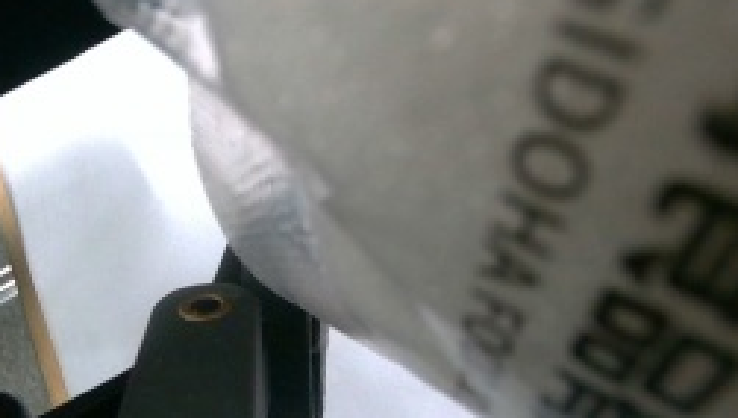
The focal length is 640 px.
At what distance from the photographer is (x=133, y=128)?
32.5cm

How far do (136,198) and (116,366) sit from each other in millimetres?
83

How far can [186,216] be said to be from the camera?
0.280m

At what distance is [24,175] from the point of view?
0.324m

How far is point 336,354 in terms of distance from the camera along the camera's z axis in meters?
0.225

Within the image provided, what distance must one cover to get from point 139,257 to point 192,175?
4.5cm

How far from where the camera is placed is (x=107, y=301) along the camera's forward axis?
0.264 m

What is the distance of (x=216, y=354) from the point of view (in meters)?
0.074

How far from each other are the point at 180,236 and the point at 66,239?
60mm

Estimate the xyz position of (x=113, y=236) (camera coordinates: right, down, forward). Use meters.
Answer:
(-0.114, 0.012, 0.284)

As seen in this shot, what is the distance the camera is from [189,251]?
0.268 m

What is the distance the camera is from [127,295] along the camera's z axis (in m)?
0.263

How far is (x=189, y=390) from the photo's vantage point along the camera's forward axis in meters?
0.068

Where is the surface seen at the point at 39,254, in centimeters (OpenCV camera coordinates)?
(-15.0, 2.1, 29.0)

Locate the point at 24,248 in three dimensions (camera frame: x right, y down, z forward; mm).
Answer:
(-159, 18, 294)
